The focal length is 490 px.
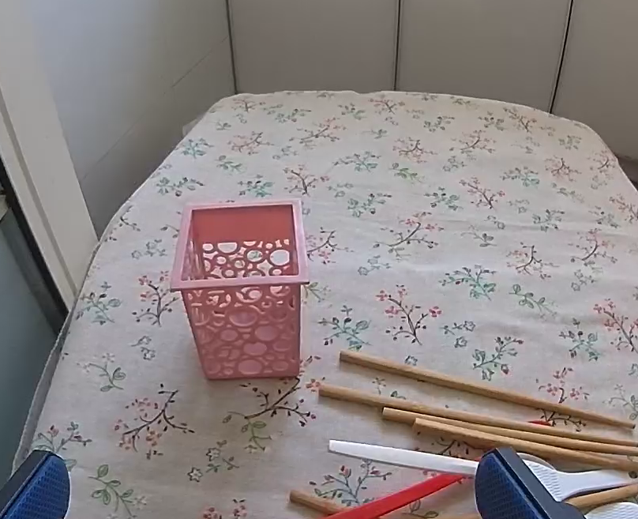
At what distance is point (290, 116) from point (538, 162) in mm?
337

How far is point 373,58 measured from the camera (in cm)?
110.5

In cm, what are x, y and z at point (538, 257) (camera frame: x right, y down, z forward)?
(21.8, -0.7, 45.0)

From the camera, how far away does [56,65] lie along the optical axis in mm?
492

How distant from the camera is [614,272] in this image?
43.1 centimetres

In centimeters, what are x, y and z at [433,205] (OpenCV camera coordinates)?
(12.3, -5.8, 50.9)

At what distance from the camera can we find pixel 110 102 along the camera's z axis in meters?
0.637

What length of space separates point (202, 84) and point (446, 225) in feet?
2.353

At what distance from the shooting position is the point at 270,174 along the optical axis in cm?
54.3

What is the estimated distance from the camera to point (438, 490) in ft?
0.903

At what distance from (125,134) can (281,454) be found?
58.1 centimetres

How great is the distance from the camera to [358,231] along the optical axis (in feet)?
1.546

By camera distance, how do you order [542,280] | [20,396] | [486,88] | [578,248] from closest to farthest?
[20,396], [542,280], [578,248], [486,88]

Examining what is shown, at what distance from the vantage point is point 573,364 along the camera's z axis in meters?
0.351

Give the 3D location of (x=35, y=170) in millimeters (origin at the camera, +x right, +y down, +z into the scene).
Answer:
(-209, -72, 316)

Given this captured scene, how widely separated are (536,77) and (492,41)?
0.475 feet

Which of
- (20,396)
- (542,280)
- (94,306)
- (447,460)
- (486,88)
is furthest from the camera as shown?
(486,88)

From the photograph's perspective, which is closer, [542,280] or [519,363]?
[519,363]

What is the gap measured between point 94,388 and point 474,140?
53.8 centimetres

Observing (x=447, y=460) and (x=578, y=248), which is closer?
(x=447, y=460)

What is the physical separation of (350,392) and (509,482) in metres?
0.240

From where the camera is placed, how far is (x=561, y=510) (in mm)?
77

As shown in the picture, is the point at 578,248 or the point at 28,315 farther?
the point at 578,248
